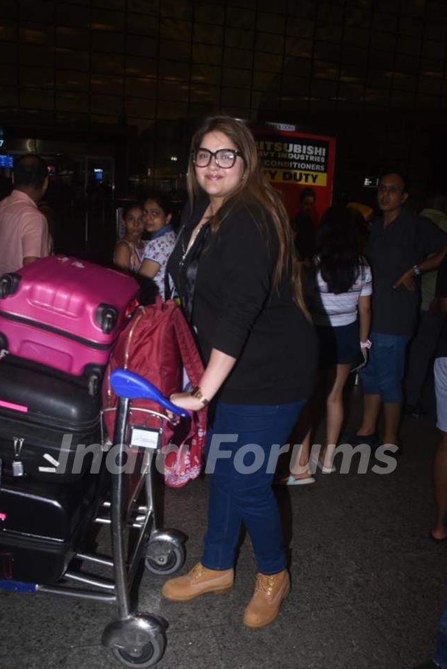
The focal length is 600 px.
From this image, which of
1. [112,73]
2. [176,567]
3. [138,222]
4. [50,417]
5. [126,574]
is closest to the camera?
[50,417]

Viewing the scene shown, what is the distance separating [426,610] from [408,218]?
288 centimetres

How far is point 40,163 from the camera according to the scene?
4091 mm

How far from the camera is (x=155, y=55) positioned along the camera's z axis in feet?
57.9

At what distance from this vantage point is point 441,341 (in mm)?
3198

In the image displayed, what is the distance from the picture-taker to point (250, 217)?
2158mm

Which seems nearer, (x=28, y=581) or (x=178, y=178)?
(x=28, y=581)

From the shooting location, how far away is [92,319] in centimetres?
199

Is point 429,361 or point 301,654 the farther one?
point 429,361

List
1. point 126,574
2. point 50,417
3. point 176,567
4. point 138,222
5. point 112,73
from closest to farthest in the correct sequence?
point 50,417
point 126,574
point 176,567
point 138,222
point 112,73

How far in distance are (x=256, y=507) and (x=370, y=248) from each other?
2828 millimetres

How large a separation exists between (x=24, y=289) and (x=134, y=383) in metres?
0.50

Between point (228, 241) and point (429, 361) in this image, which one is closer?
point (228, 241)

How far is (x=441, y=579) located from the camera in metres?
3.12

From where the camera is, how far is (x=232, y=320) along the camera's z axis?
6.89ft

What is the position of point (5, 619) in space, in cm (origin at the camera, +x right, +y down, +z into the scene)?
(-97, 127, 263)

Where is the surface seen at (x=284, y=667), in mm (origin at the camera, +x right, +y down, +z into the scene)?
(254, 1380, 2433)

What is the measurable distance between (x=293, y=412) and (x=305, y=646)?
1044mm

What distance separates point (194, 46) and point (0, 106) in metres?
5.87

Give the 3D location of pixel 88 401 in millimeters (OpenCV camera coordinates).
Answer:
(-460, 229, 2033)

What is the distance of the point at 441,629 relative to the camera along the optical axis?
2293 mm

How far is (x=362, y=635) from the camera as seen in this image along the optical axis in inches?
105

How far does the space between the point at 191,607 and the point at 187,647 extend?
0.29 m
